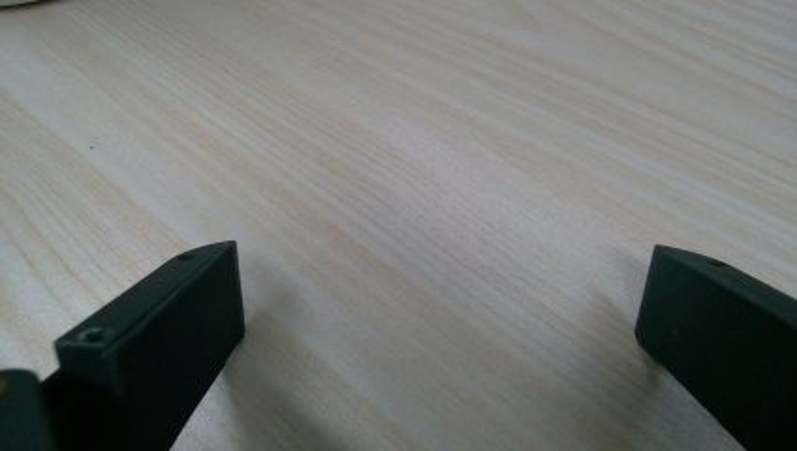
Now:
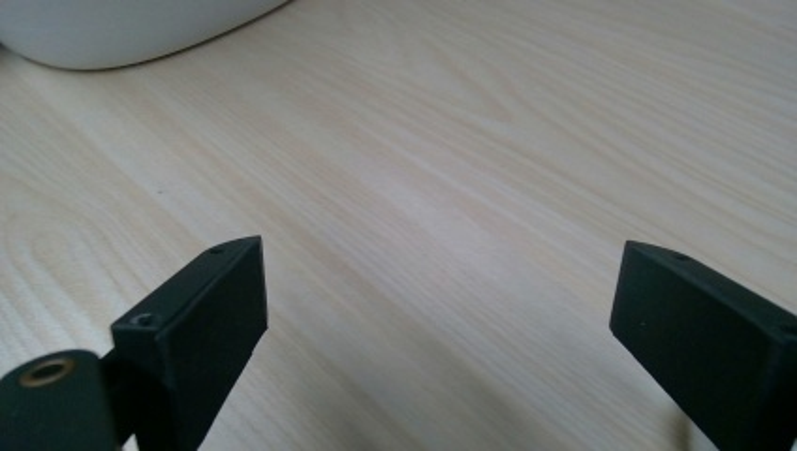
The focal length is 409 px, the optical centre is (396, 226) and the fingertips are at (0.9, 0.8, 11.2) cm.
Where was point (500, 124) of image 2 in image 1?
[526, 34]
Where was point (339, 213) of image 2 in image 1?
[320, 158]
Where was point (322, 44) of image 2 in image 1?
out of view
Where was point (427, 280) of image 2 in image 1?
[441, 238]
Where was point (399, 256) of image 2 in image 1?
[401, 208]
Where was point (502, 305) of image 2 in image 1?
[545, 264]
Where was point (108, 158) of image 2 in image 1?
[26, 111]
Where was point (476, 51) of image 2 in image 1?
out of view
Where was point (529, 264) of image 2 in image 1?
[577, 207]
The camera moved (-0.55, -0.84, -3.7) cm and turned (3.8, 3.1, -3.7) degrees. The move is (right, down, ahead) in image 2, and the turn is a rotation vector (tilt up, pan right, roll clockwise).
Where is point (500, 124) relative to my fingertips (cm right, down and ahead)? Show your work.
Same point in image 1: (526, 34)
Lens distortion: small
With the camera's turn undone = (526, 34) rotated by (-3.8, -3.1, 3.7) degrees = (510, 76)
Parallax in y = 76 − 124 = -48 px
Pixels from centre = 76 − 226 = -150 px
Depth = (focal length × move down − pixels from centre × move ahead) ÷ parallax = (409 × (-0.84) − (-150) × (-3.7)) ÷ (-48) = (-343.56 − 555) ÷ (-48) = -898.56 ÷ (-48) = 18.7 cm
Right of the camera = (x − centre x) × depth ÷ focal length = (500 − 396) × 18.7 ÷ 409 = 4.8 cm
Down from the camera = (y − centre y) × depth ÷ focal length = (124 − 226) × 18.7 ÷ 409 = -4.7 cm
Offset = (right, down, depth) − fingertips = (4.8, -4.7, 18.7) − (0.9, 0.8, 11.2) = (3.9, -5.5, 7.5) cm
Between the fingers? no
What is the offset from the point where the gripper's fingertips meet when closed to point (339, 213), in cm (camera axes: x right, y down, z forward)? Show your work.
Same point in image 1: (320, 158)
Lens distortion: small
With the camera's turn undone = (320, 158) rotated by (-3.8, -3.1, 3.7) degrees = (301, 180)
Parallax in x = 301 − 339 = -38 px
Pixels from centre = 301 − 396 = -95 px
Depth = (focal length × move right − pixels from centre × move ahead) ÷ parallax = (409 × (-0.55) − (-95) × (-3.7)) ÷ (-38) = (-224.95 − 351.5) ÷ (-38) = -576.45 ÷ (-38) = 15.2 cm
Right of the camera = (x − centre x) × depth ÷ focal length = (339 − 396) × 15.2 ÷ 409 = -2.1 cm
Down from the camera = (y − centre y) × depth ÷ focal length = (213 − 226) × 15.2 ÷ 409 = -0.5 cm
Offset = (right, down, depth) − fingertips = (-2.1, -0.5, 15.2) − (0.9, 0.8, 11.2) = (-3.0, -1.3, 4.0) cm
Between the fingers? no
